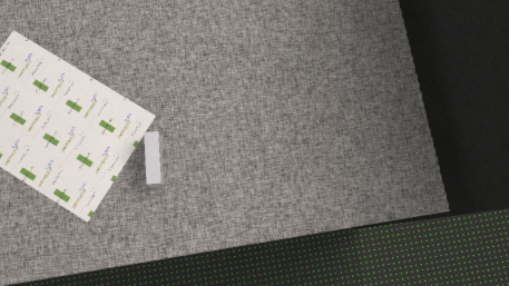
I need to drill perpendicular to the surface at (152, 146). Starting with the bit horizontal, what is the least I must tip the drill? About 90°.
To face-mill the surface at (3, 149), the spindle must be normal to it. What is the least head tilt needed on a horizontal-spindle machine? About 90°.
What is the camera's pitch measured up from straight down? About 10°.
